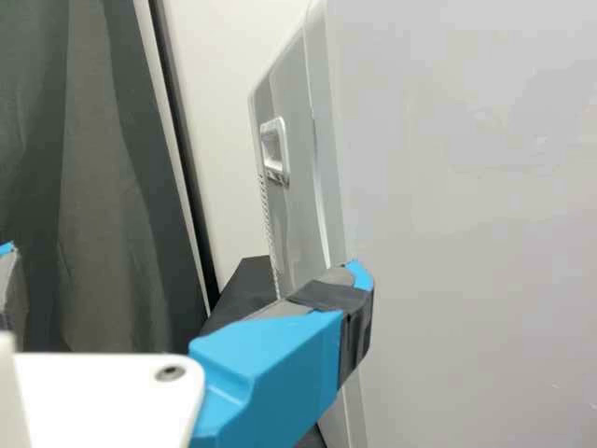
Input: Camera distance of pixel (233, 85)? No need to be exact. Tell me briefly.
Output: Close to 95 cm.
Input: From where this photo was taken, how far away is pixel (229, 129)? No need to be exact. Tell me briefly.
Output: About 97 cm from the camera.
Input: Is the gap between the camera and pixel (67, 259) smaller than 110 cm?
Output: yep
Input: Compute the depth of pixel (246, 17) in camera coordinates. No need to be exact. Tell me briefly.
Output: Roughly 92 cm.
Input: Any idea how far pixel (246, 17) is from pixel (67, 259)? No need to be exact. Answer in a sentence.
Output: They're about 64 cm apart.
